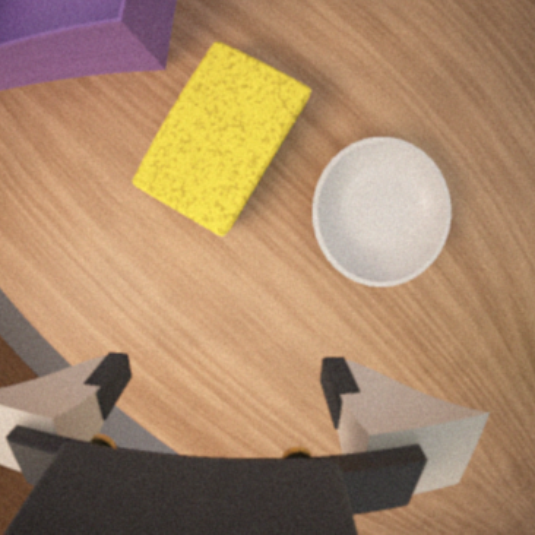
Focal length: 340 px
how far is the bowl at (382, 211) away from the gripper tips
16.8 centimeters.

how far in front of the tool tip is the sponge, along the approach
10.8 centimeters.

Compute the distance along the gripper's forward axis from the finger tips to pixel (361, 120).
13.6 centimeters.

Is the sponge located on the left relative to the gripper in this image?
Yep.

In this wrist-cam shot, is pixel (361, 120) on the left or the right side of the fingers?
Right.

